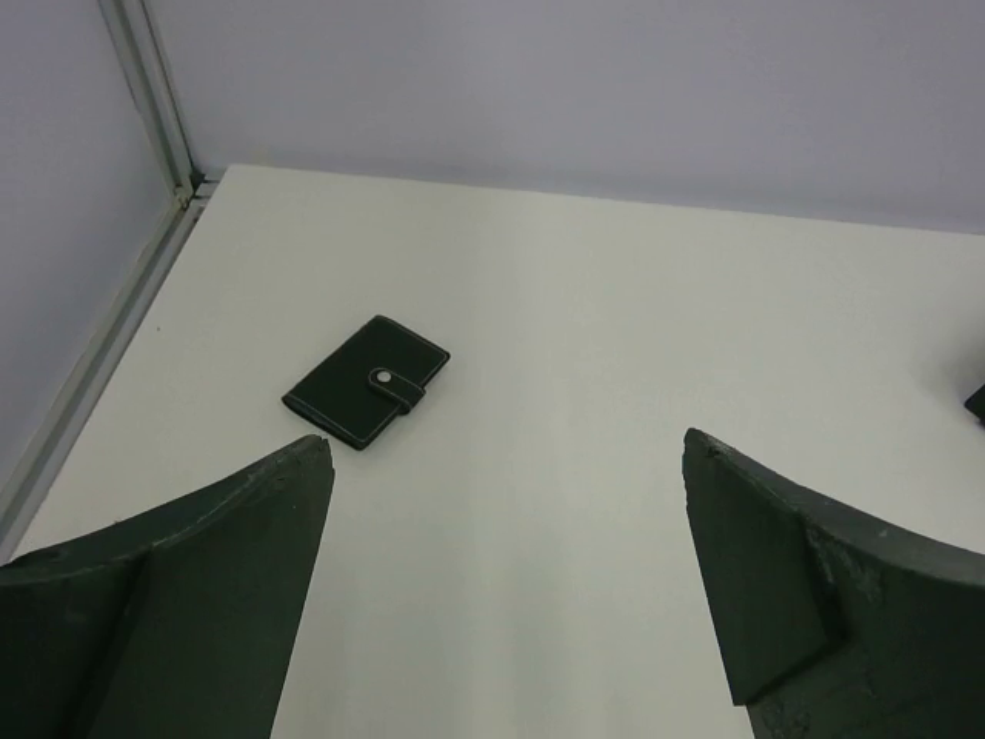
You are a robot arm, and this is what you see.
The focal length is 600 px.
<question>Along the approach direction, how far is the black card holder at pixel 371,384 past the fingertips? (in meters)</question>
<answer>0.194 m.</answer>
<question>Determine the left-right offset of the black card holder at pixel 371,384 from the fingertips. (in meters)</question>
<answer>Left: 0.097 m.</answer>
